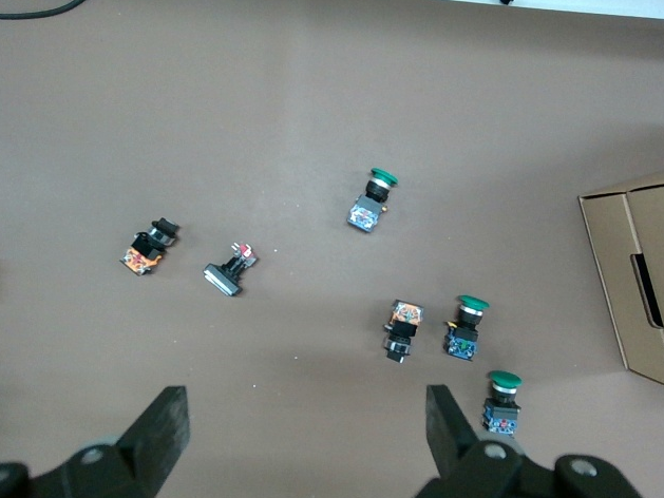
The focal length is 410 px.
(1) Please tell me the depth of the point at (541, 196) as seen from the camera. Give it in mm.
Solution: ~538 millimetres
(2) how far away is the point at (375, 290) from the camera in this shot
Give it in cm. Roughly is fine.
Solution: ~54 centimetres
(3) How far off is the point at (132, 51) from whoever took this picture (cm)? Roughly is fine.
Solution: ~54 centimetres
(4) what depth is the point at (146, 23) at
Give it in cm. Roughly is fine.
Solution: ~54 centimetres
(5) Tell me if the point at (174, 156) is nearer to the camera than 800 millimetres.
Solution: yes
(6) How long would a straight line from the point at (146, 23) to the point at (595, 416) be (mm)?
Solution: ~798 millimetres
